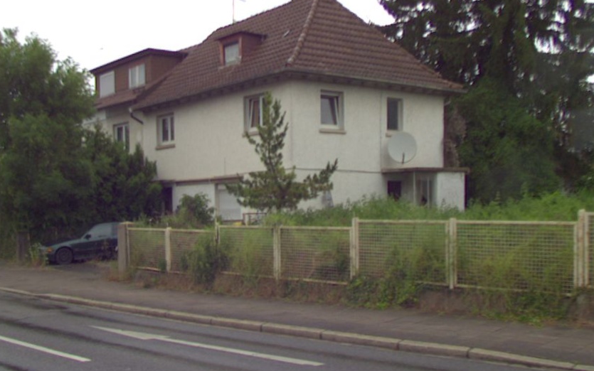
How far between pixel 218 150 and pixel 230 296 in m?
12.6

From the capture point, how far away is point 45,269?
21801mm

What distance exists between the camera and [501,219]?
40.3 ft

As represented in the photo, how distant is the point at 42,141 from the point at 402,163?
1220 centimetres

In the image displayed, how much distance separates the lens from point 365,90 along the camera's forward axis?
984 inches

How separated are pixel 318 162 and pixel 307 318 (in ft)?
43.2

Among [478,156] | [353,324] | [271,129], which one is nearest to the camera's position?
[353,324]

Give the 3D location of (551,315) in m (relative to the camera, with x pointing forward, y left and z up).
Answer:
(10.12, -3.41, -1.73)

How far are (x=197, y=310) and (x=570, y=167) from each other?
27.8m

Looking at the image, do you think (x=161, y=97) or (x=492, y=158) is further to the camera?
(x=492, y=158)

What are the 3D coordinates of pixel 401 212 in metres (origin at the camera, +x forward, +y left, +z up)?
(13.79, -1.93, -0.50)

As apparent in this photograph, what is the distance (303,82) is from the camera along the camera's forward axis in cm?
2308

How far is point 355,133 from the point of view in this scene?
2461 centimetres

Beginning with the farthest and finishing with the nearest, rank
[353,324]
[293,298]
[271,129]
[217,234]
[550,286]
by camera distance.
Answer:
[271,129] > [217,234] > [293,298] > [550,286] > [353,324]

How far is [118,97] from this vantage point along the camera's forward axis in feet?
102

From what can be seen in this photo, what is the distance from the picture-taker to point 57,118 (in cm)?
2436

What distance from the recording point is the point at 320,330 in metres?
10.2

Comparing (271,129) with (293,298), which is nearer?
(293,298)

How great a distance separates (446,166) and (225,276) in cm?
1250

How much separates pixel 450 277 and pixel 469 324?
7.29 feet

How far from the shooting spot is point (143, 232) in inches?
712

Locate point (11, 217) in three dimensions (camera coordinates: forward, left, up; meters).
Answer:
(26.27, 11.01, -1.15)

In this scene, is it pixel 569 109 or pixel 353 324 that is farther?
pixel 569 109
